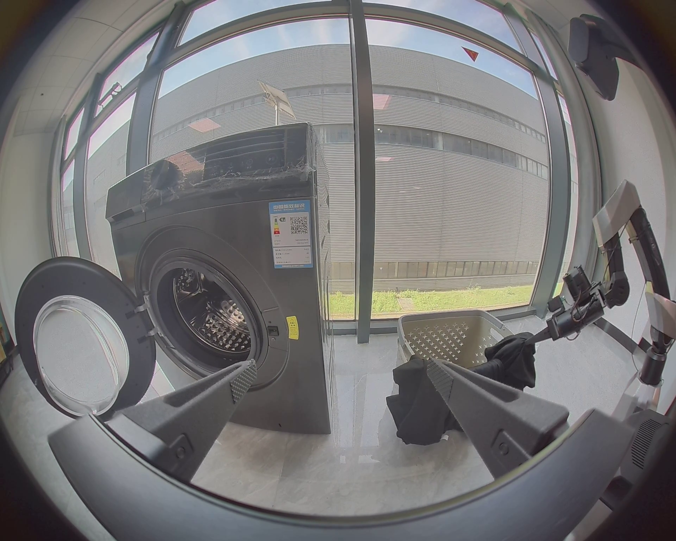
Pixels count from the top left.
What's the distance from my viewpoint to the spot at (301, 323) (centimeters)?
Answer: Roughly 33.3 cm from the viewpoint.
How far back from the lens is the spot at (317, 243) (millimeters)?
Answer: Looks like 293 mm.
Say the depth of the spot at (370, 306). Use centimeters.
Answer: 89.9 cm.
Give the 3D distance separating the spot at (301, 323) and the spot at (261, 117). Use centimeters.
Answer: Approximately 105.0 cm.
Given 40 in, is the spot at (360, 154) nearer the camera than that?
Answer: yes
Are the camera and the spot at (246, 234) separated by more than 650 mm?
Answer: no
